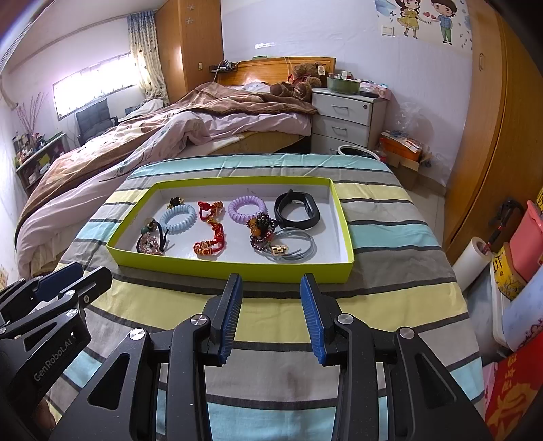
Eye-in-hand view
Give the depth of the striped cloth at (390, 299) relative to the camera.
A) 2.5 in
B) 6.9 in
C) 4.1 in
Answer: B)
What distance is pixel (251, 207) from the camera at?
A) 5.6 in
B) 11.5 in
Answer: B)
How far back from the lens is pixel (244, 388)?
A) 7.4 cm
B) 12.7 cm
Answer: B)
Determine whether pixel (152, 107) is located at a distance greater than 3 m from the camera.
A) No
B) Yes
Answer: A)
